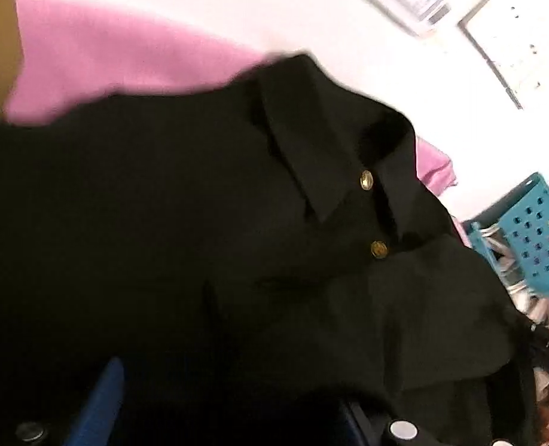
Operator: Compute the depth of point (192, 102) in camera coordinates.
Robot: Roughly 10.0 in from the viewpoint.
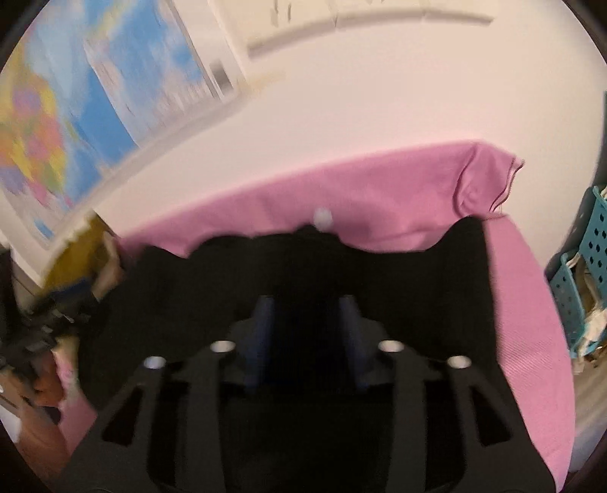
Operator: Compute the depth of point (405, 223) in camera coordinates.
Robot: Roughly 9.5 in from the viewpoint.
